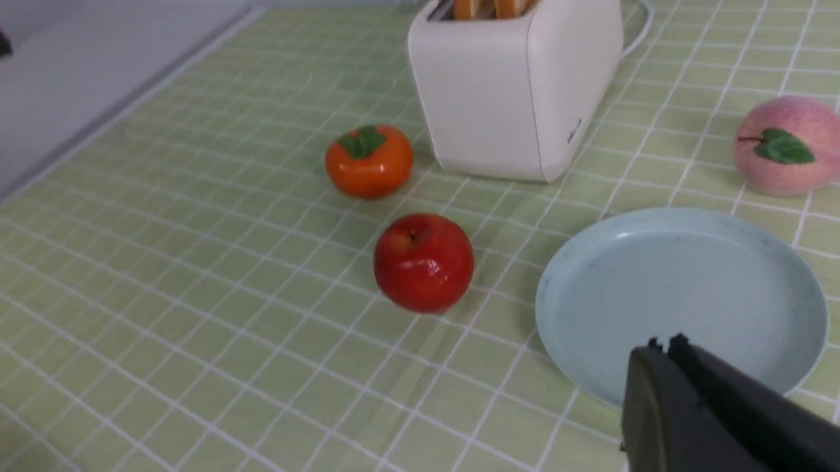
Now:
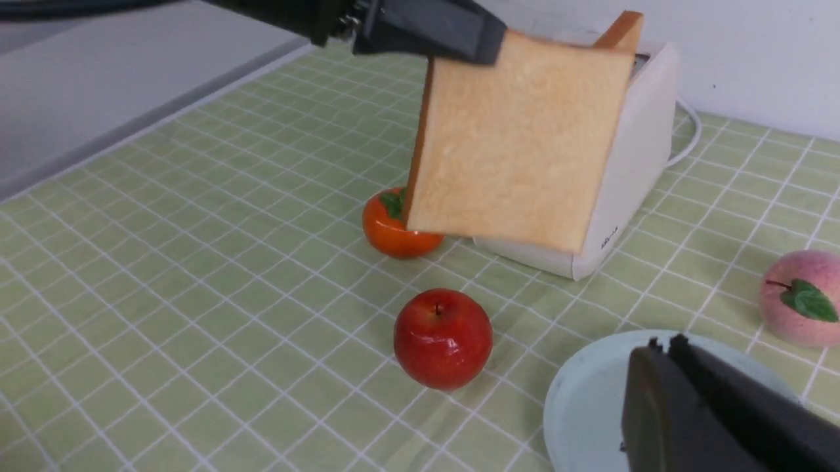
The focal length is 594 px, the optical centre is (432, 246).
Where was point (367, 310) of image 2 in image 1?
[348, 255]
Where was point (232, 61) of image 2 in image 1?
[172, 44]
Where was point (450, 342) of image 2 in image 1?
[430, 262]
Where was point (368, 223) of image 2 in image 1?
[332, 170]
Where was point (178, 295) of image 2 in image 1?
[159, 279]
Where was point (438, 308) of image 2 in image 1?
[412, 232]
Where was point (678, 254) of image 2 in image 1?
[649, 136]
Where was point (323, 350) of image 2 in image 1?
[311, 300]
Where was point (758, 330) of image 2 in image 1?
[740, 192]
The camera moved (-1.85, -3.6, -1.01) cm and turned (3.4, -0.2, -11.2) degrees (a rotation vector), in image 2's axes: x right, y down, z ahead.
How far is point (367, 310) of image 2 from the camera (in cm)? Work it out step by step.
Same point in image 1: (348, 255)
Lens distortion: small
Without the rotation = (348, 255) rotated by (-3.4, 0.2, 11.2) degrees = (346, 274)
Shift in y = 274 − 310 = -36 px
Pixels from centre = 274 − 246 = 28 px
Depth = (focal length × move down − pixels from centre × move ahead) ÷ shift = (594 × (-3.6) − 28 × (-1.01)) ÷ (-36) = (-2138.4 − (-28.28)) ÷ (-36) = -2110.12 ÷ (-36) = 58.6 cm
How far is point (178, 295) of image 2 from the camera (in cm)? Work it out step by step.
Same point in image 1: (159, 279)
Lens distortion: small
Without the rotation = (159, 279) rotated by (-3.4, 0.2, 11.2) degrees = (156, 261)
Shift in y = 261 − 295 = -34 px
Pixels from centre = 261 − 246 = 15 px
Depth = (focal length × move down − pixels from centre × move ahead) ÷ shift = (594 × (-3.6) − 15 × (-1.01)) ÷ (-34) = (-2138.4 − (-15.15)) ÷ (-34) = -2123.25 ÷ (-34) = 62.4 cm
